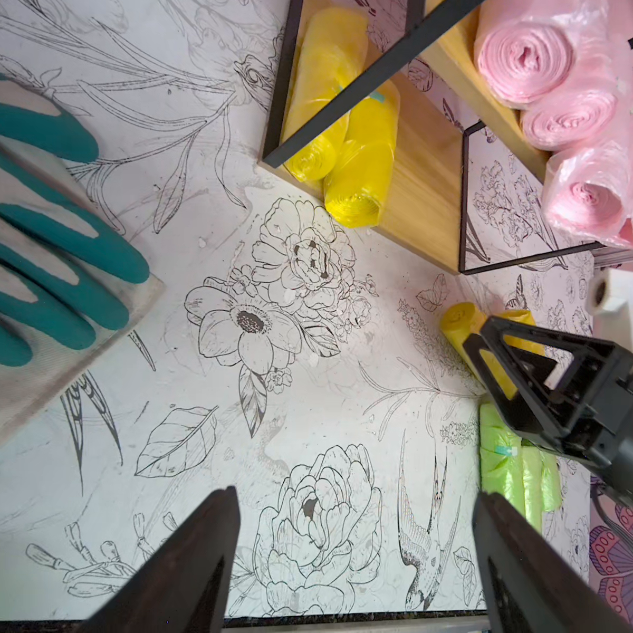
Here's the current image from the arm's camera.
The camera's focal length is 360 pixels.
Query: you need to point at the work glove seen at (6, 247) - up or down in your camera picture?
Result: up
Query: How far should the hand move laterally to line up with the work glove seen at (6, 247)?
Result: left 0.170 m
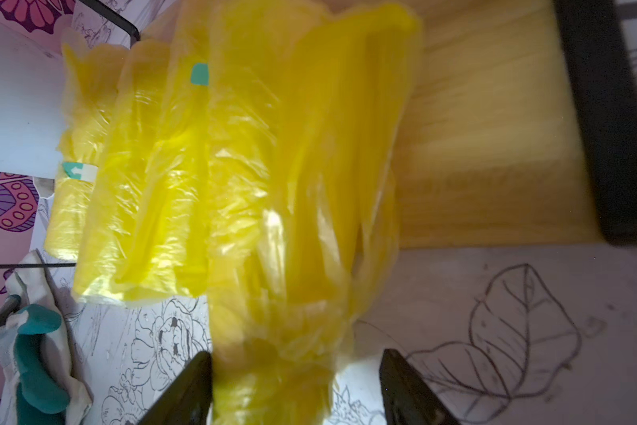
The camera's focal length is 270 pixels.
Query: How far should the hand move laterally to line up with the teal-and-beige glove seen at (36, 353)?
Result: left 0.265 m
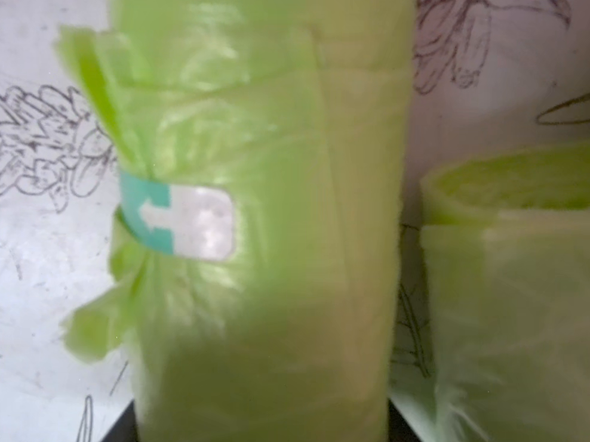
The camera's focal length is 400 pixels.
Query: How far should the hand move laterally to line up with the teal label seen at (177, 226)?
Result: left 0.012 m
